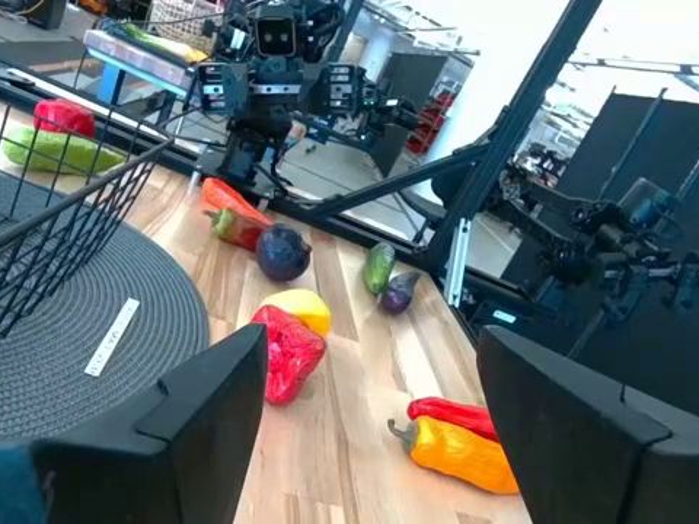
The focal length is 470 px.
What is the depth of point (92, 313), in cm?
35.4
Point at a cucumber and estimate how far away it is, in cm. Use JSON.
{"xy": [380, 262], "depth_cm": 66.2}
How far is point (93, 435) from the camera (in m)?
0.058
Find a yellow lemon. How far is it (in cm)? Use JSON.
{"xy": [299, 300], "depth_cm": 42.3}
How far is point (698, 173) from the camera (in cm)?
245.8
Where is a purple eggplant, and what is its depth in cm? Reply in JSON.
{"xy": [396, 297], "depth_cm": 58.1}
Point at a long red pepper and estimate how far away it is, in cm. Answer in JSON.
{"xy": [471, 417], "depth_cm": 40.7}
